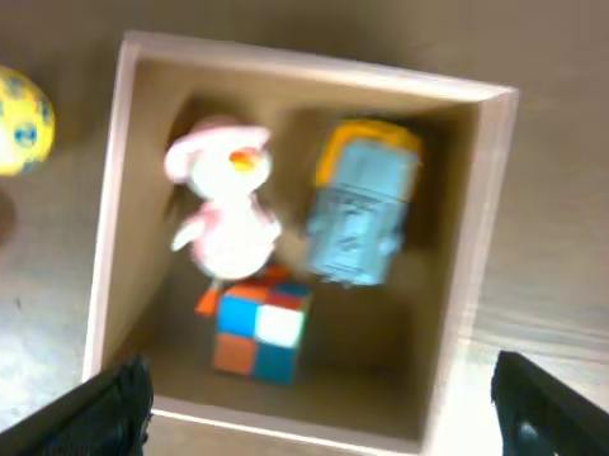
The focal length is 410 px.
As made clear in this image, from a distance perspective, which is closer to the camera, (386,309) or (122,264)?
(122,264)

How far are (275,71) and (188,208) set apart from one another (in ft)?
0.46

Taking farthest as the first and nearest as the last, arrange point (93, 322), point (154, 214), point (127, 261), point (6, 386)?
point (6, 386) > point (154, 214) > point (127, 261) > point (93, 322)

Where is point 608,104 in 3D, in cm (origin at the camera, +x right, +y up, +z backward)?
(21.4, 8.7, -28.2)

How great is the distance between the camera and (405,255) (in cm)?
29.8

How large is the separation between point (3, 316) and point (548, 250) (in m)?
0.42

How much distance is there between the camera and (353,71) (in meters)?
0.20

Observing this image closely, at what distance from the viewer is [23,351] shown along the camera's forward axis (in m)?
0.33

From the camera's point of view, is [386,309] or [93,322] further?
[386,309]

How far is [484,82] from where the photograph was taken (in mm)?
288

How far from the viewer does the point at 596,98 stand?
28.2 cm

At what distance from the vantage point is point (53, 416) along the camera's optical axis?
0.07 meters

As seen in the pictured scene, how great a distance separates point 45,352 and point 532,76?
1.387 feet

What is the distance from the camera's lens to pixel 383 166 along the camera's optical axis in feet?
0.74

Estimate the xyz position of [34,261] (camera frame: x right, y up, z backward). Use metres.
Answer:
(-0.211, -0.026, -0.324)

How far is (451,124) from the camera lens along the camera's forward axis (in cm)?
25.5

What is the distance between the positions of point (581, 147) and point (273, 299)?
0.788 ft

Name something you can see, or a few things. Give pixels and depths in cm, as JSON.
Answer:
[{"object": "container", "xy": [316, 70], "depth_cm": 20.0}]
